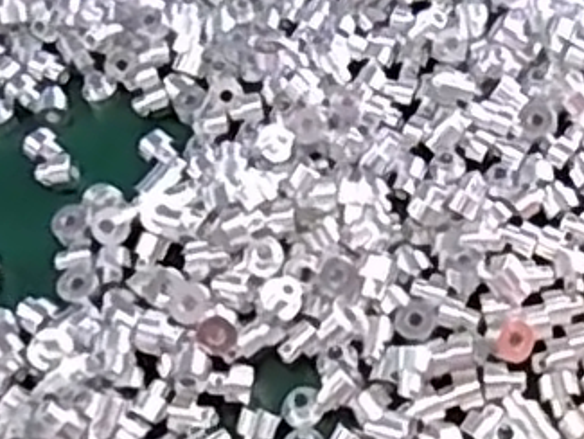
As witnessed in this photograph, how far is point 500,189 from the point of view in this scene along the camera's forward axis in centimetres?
46.3

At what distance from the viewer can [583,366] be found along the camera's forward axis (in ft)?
1.349

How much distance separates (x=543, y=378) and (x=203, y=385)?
0.135 m

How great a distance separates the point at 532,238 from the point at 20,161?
0.830 ft

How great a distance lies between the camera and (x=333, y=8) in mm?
542

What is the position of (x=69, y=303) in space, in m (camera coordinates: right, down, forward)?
(-0.093, 0.034, 0.469)

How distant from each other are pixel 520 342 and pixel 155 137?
0.203m

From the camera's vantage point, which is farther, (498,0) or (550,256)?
(498,0)

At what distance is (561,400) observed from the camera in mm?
406

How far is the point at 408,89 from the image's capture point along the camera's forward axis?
1.660 ft

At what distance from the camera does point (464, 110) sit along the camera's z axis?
0.488 m

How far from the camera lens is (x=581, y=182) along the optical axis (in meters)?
0.458

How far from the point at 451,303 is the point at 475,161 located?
0.075 metres

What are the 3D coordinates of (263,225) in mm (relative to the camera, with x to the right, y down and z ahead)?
(-12, 2, 457)

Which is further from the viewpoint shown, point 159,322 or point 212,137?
point 212,137

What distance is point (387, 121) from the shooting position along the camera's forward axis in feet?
1.623

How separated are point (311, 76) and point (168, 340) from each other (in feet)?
0.485

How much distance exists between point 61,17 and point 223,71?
3.88 inches

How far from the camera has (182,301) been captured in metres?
0.447

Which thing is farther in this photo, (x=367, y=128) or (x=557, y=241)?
(x=367, y=128)

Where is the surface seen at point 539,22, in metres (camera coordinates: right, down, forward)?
(0.123, -0.097, 0.502)
